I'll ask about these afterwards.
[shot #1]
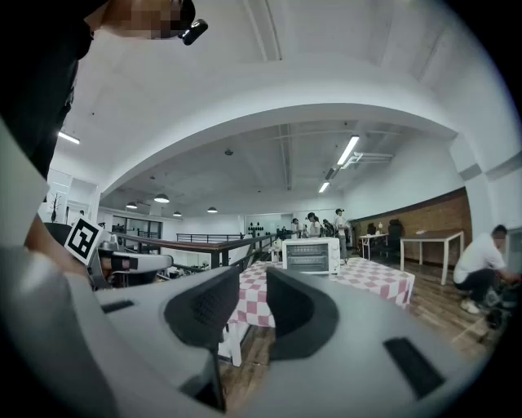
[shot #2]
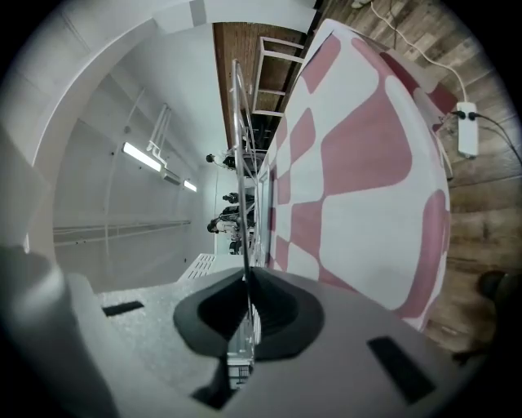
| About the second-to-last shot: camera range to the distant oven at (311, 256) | 1.05 metres |
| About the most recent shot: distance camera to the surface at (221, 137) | 3.67 metres |
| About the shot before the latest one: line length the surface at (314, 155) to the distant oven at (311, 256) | 3.74 metres |
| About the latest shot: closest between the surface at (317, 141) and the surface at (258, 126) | The surface at (317, 141) |
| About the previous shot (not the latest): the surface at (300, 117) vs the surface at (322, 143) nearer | The surface at (300, 117) |
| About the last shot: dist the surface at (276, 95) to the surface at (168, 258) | 6.10 metres |
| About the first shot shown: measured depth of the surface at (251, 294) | 0.63 metres |
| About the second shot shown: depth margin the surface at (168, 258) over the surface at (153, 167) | 1.70 metres |
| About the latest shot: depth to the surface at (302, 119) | 0.17 metres |
